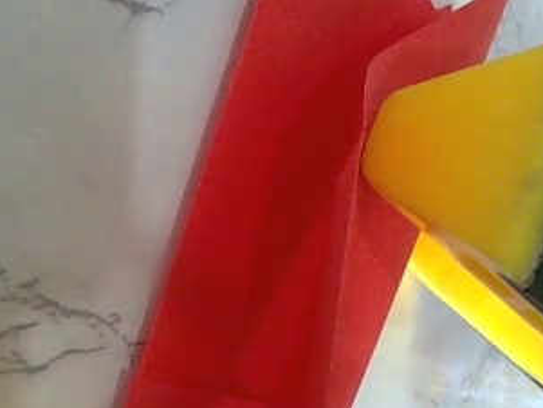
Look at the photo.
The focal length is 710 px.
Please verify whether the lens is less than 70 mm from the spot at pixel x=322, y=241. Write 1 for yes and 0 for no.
0

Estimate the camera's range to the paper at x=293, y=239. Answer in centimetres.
It's about 11.8 cm away.

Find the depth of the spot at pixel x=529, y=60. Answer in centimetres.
9.4 cm.

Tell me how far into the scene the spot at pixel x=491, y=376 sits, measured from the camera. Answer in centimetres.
Close to 26.7 cm.

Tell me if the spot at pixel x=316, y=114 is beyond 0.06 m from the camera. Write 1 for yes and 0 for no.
1

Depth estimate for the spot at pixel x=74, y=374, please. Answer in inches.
Roughly 3.3 in from the viewpoint.

